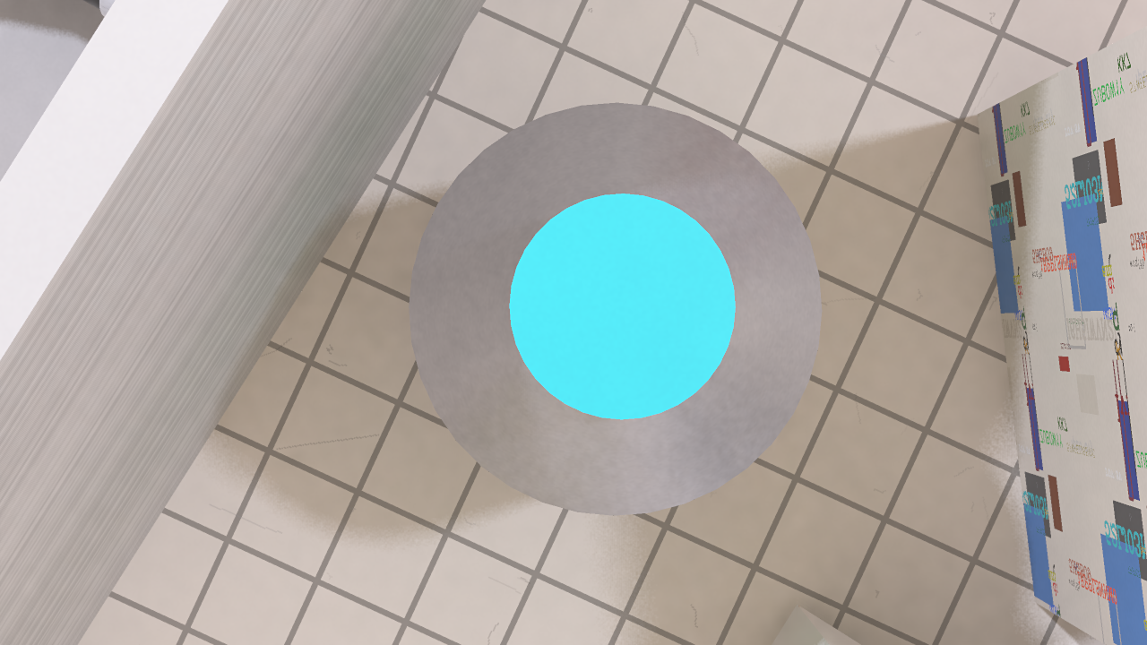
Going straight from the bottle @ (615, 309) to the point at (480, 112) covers 14 centimetres.
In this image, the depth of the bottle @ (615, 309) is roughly 23 centimetres.
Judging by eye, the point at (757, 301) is 26 centimetres from the camera.
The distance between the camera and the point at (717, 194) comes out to 26 centimetres.
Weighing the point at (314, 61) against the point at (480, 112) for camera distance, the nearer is the point at (314, 61).
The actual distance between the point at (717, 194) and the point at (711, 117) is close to 11 centimetres.
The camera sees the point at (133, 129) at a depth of 19 centimetres.
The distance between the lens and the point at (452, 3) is 33 centimetres.
